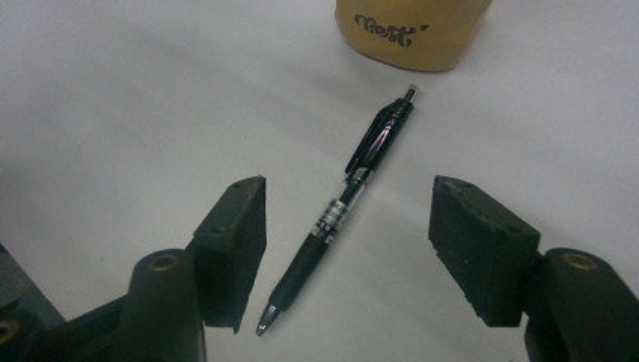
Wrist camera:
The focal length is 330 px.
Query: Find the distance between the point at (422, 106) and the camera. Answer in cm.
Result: 18.0cm
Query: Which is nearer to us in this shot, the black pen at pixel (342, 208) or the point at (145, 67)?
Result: The black pen at pixel (342, 208)
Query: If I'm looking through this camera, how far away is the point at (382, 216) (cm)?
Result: 16.5cm
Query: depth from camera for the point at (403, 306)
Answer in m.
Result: 0.150m
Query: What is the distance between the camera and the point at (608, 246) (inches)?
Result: 5.4in
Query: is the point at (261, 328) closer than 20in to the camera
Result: Yes
